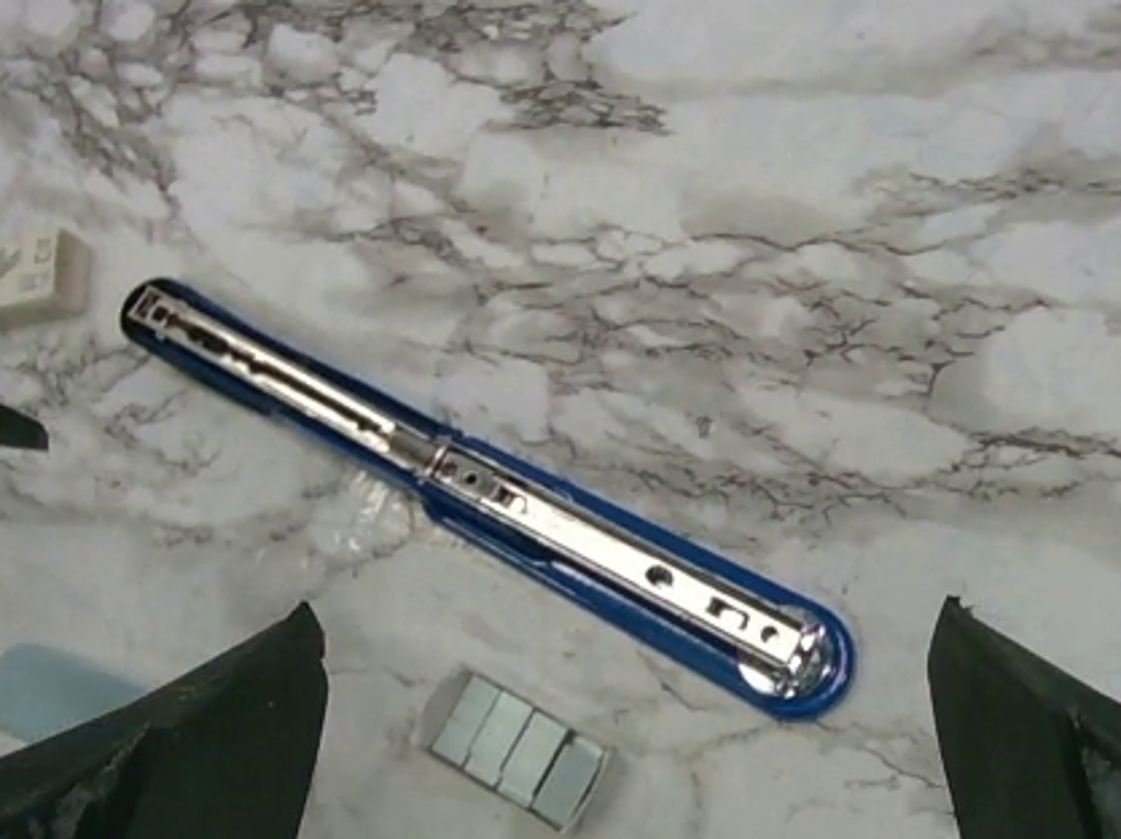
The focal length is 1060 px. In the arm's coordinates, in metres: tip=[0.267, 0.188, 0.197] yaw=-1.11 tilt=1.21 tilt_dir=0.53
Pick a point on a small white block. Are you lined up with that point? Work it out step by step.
Small white block: at (6, 278)
Spot straight below the gripper: (764, 767)
Gap right in the picture ≈ -0.288 m
Gap up in the picture ≈ 0.192 m
Picture right, in the arm's axes = (cos(yaw), sin(yaw)) = (cos(-1.11), sin(-1.11)) = (0.445, -0.896)
Picture up, in the arm's axes = (-sin(yaw), cos(yaw)) = (0.896, 0.445)
Move = gap right × picture right + gap up × picture up = -0.288 × (0.445, -0.896) + 0.192 × (0.896, 0.445) = (0.044, 0.343) m
Target = tip + move = (0.267, 0.188) + (0.044, 0.343) = (0.311, 0.531) m
Distance to move = √(0.044² + 0.343²) = 0.346 m
Lined up (within 0.02 m)? 0.346 ≥ 0.02, so no
